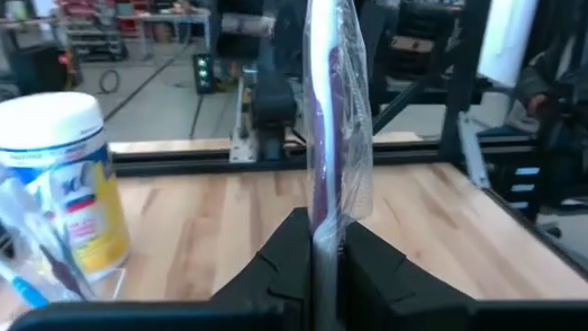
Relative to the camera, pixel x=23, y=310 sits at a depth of 408 mm.
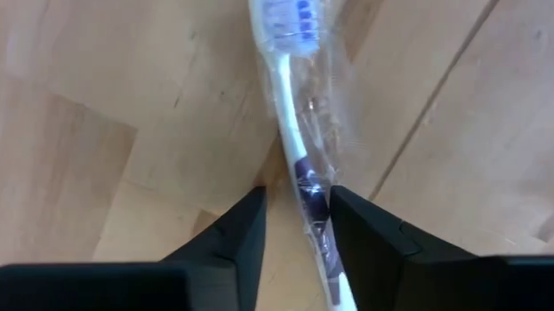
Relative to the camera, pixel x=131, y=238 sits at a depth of 107 mm.
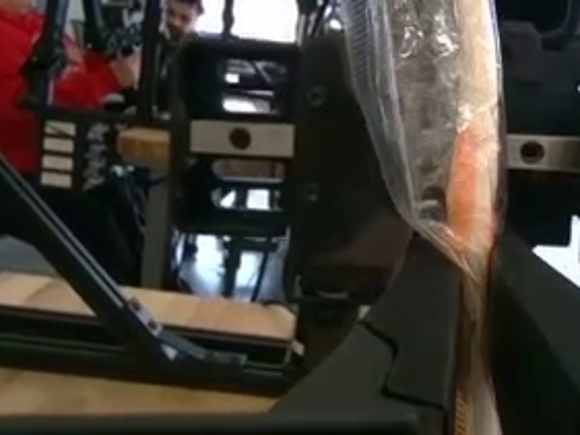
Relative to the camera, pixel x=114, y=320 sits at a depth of 588 mm.
